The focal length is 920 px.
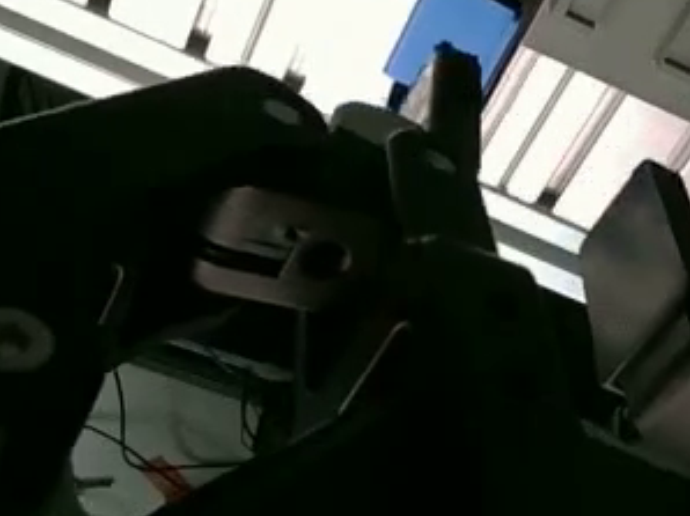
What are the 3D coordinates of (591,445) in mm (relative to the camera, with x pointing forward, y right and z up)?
(80, 22, -17)

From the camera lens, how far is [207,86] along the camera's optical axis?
4.42 inches

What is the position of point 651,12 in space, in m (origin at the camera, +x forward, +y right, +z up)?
(0.328, 0.114, 0.092)

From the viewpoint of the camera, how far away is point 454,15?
18.8 cm

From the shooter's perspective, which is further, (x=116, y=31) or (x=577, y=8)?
(x=116, y=31)

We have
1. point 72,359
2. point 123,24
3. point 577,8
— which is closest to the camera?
point 72,359

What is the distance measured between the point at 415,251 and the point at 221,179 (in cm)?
2.4

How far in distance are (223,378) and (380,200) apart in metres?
1.29

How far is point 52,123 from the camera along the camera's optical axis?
0.10 metres

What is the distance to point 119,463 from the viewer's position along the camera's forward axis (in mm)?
1512

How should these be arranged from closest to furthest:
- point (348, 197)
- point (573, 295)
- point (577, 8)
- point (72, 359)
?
point (72, 359) < point (348, 197) < point (577, 8) < point (573, 295)

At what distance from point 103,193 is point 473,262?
3.7 cm

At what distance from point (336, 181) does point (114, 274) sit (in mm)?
33

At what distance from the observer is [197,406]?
141.0 centimetres

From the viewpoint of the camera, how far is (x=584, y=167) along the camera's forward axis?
0.38 m

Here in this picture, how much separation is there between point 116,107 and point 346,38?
268 millimetres

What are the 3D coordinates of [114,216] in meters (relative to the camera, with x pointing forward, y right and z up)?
(0.091, -0.022, 0.004)

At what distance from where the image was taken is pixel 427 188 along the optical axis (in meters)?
0.11

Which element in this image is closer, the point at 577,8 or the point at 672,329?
the point at 672,329

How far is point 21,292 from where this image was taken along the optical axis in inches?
3.13

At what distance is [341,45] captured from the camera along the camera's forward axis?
1.192ft

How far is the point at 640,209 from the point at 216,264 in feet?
0.23

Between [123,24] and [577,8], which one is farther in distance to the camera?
[123,24]
